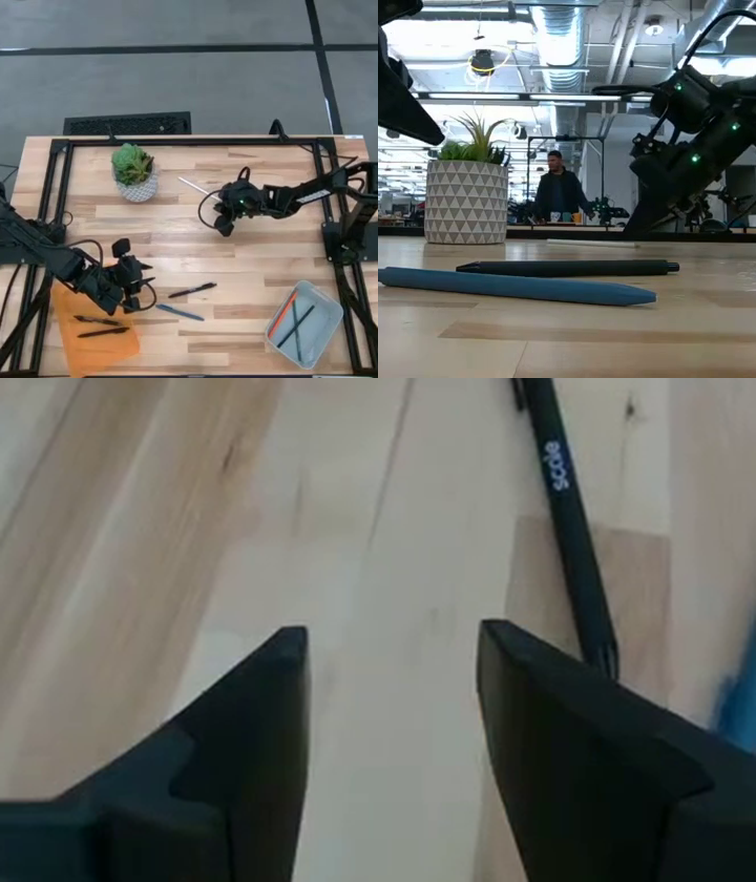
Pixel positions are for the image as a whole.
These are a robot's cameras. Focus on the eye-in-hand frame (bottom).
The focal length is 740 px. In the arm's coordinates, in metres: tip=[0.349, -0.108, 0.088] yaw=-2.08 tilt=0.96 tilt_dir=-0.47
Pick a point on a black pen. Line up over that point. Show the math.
Black pen: at (559, 492)
Spot straight below the gripper: (380, 818)
Error right in the picture ≈ 0.059 m
Error up in the picture ≈ 0.094 m
Picture right, in the arm's axes = (cos(yaw), sin(yaw)) = (cos(-2.08), sin(-2.08)) = (-0.487, -0.873)
Picture up, in the arm's axes = (-sin(yaw), cos(yaw)) = (0.873, -0.487)
Move = error right × picture right + error up × picture up = 0.059 × (-0.487, -0.873) + 0.094 × (0.873, -0.487) = (0.053, -0.097) m
Target = tip + move = (0.349, -0.108) + (0.053, -0.097) = (0.402, -0.205) m
Length of the move = √(0.053² + (-0.097)²) = 0.111 m
Lined up before the move (within 0.02 m)? 0.111 ≥ 0.02, so no
